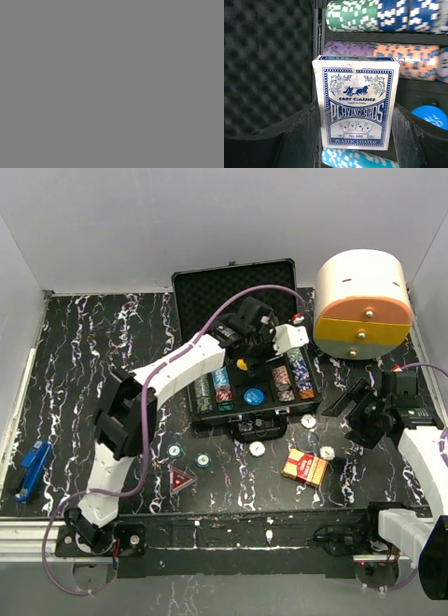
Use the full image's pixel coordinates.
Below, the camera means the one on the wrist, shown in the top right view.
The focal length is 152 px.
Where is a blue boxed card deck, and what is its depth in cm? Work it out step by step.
Pixel: (356, 105)
Endpoints: (318, 101), (394, 104)
Size in the image = sqrt((394 - 318)^2 + (104 - 101)^2) = 76 px
True size ≈ 6.4 cm
Depth = focal length * true size / size in the image = 152 * 6.4 / 76 = 12.8 cm
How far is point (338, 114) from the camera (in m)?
0.132
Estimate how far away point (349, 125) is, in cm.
13.6
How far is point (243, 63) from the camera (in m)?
0.211
